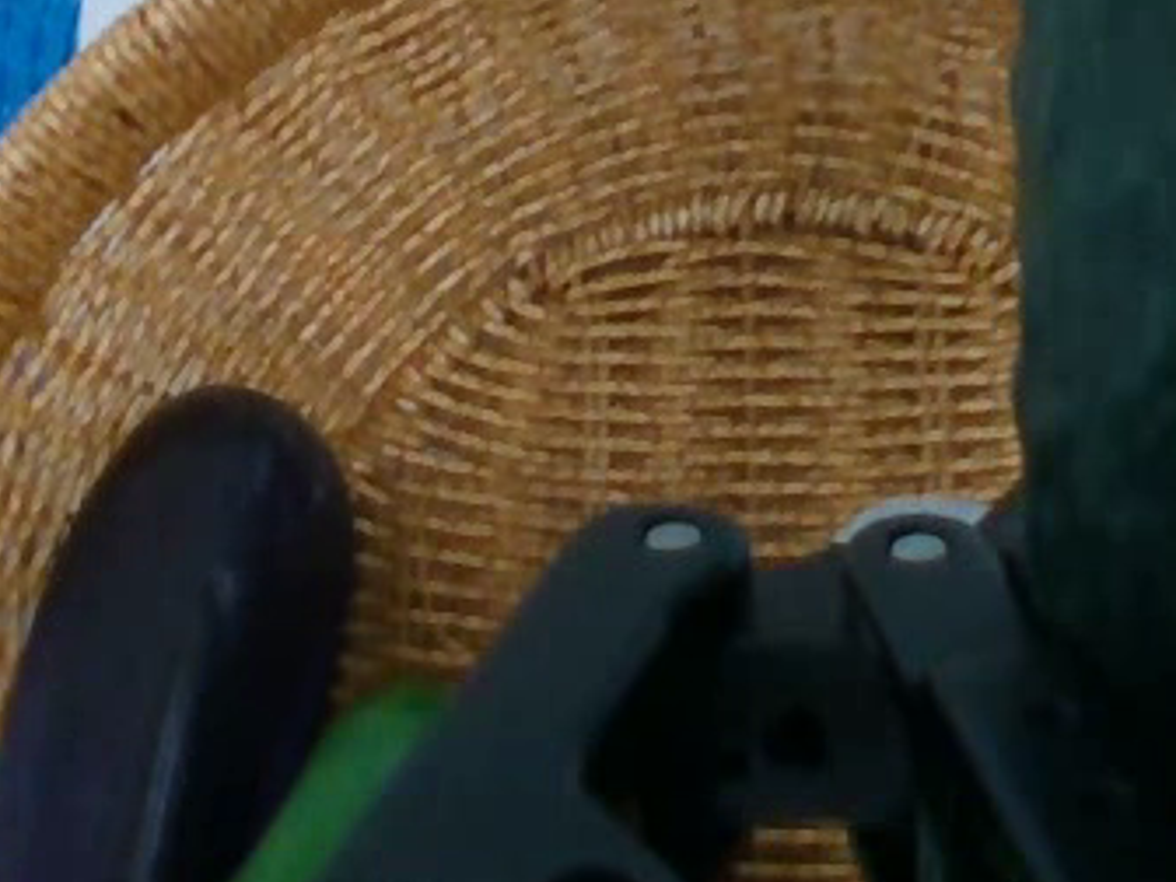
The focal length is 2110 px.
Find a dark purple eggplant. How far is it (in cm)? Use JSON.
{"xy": [145, 740], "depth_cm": 31.5}
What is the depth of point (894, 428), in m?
0.349
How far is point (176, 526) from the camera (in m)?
0.328
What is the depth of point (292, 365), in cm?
36.8
